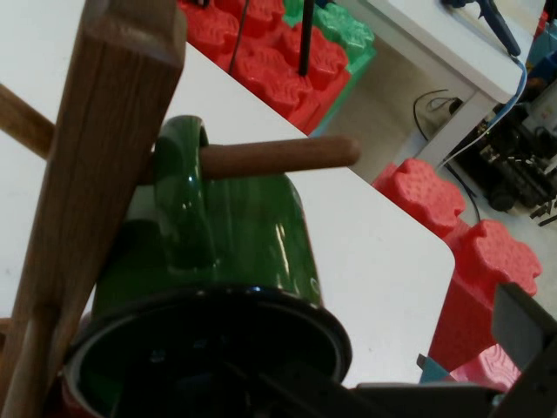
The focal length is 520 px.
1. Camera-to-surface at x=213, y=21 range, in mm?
824
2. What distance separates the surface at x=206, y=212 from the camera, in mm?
160
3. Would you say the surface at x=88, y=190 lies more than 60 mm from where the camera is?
yes
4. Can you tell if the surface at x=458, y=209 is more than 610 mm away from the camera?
yes
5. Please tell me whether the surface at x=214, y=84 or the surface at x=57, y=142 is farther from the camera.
surface at x=214, y=84
